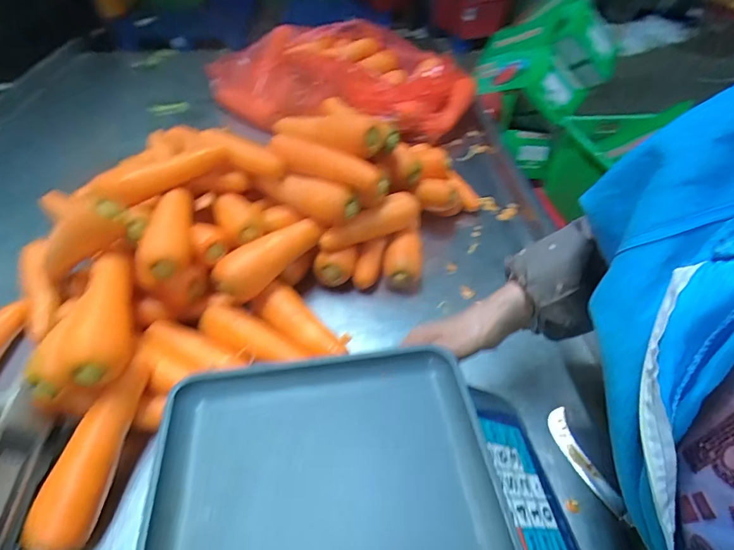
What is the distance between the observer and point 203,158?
53.8 cm

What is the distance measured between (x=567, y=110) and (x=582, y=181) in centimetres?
24.7

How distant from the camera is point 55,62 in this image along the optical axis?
1.059m

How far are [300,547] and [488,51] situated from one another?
161.9 centimetres

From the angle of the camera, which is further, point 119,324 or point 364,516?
point 119,324

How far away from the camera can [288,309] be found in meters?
0.512

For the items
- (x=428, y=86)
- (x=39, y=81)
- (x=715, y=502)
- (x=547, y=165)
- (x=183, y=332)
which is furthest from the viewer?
(x=547, y=165)

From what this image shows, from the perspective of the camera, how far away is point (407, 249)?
1.882 ft

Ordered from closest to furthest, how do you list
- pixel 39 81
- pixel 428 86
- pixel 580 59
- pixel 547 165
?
pixel 428 86 → pixel 39 81 → pixel 580 59 → pixel 547 165

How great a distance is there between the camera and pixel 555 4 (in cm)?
125.3

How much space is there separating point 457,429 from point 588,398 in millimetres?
278

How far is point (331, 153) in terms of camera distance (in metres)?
0.530

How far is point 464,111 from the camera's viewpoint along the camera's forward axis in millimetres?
889

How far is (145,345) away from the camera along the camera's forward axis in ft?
1.565

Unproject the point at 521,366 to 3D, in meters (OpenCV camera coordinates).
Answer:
(0.190, 0.113, 0.502)

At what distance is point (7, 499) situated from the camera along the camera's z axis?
0.354 meters

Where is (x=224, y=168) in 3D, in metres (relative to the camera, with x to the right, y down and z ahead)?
(-0.199, -0.149, 0.571)

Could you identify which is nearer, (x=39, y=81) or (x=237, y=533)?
(x=237, y=533)

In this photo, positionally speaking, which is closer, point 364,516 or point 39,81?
point 364,516

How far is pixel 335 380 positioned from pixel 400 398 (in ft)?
0.184

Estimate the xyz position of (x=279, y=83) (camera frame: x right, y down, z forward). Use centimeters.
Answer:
(-18.1, -39.9, 84.7)

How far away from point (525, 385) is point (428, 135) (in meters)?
0.528

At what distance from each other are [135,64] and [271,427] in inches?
51.97
